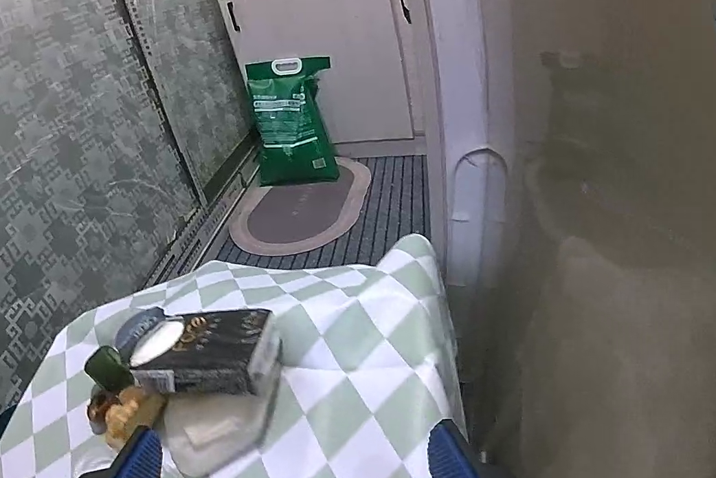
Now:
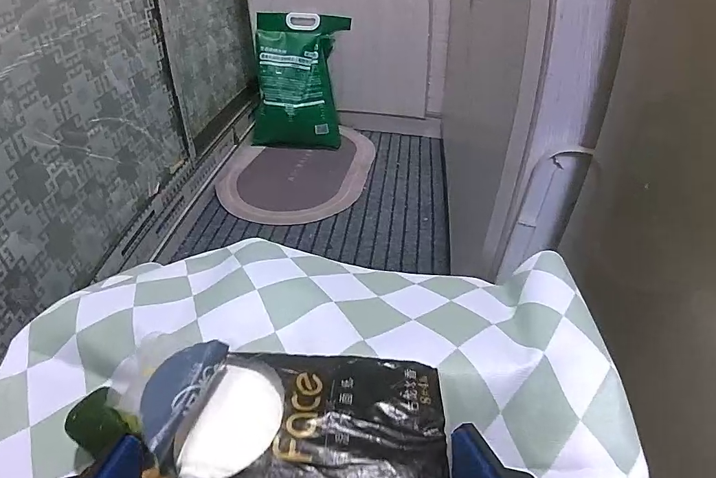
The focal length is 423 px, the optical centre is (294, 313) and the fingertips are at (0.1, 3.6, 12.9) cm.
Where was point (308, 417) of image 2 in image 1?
[192, 334]
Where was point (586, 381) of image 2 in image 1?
[394, 313]
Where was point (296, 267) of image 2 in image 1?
[230, 275]
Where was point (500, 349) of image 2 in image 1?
[332, 300]
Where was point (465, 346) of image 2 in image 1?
[306, 301]
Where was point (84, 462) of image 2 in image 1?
[96, 390]
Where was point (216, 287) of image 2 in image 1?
[179, 292]
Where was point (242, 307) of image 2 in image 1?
[187, 298]
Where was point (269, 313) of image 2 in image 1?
[201, 299]
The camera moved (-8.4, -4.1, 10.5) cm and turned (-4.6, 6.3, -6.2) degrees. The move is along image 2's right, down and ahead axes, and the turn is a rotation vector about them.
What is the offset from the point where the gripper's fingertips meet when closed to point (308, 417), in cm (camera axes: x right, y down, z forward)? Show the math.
Match in image 1: (192, 334)
Lens distortion: small
Without the rotation = (192, 334) rotated by (4.6, -6.3, 6.2) degrees = (141, 286)
Parallax in x = 141 - 308 = -167 px
Pixels from centre = 141 - 294 = -153 px
Depth = (focal length × move right - pixels from centre × move ahead) / parallax = (423 × (-8.4) - (-153) × 10.5) / (-167) = (-3553.2 - (-1606.5)) / (-167) = -1946.7 / (-167) = 11.7 cm
Right of the camera = (x - centre x) × depth / focal length = (308 - 294) × 11.7 / 423 = 0.4 cm
Down from the camera = (y - centre y) × depth / focal length = (417 - 313) × 11.7 / 423 = 2.9 cm
From the fingertips = (right, down, depth) - fingertips = (0.4, 2.9, 11.7) - (0.1, 3.6, 12.9) = (0.3, -0.7, -1.2) cm
Would the fingertips close on that exact spot? maybe
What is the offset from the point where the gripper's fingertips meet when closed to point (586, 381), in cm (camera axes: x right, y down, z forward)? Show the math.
Match in image 1: (394, 313)
Lens distortion: too large to triangulate
Depth ≈ 13.6 cm
Right of the camera ≈ 11.6 cm
Down from the camera ≈ 2.7 cm
From the fingertips = (right, down, depth) - fingertips = (11.6, 2.7, 13.6) - (0.1, 3.6, 12.9) = (11.5, -0.9, 0.7) cm
Would the fingertips close on that exact spot? no
